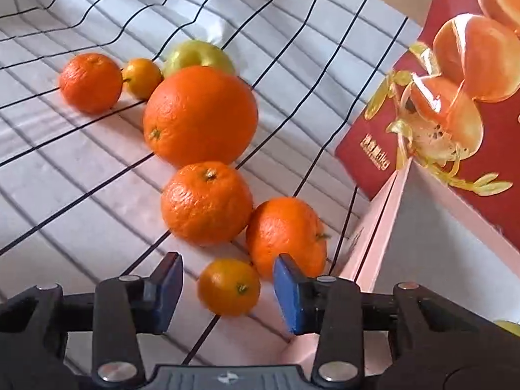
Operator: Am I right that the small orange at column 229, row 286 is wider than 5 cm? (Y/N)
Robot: N
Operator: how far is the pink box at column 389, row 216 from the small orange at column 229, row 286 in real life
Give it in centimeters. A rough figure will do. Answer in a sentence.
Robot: distance from the small orange at column 229, row 286 to the pink box at column 389, row 216 is roughly 9 cm
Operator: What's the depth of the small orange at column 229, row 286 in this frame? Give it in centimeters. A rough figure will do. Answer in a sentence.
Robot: The range from the camera to the small orange at column 229, row 286 is 16 cm.
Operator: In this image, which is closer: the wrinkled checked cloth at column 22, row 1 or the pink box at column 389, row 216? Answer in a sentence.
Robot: Weighing the wrinkled checked cloth at column 22, row 1 against the pink box at column 389, row 216 for camera distance, the nearer is the pink box.
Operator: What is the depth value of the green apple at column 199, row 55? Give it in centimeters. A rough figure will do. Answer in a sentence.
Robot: The camera's distance to the green apple at column 199, row 55 comes out to 28 cm.
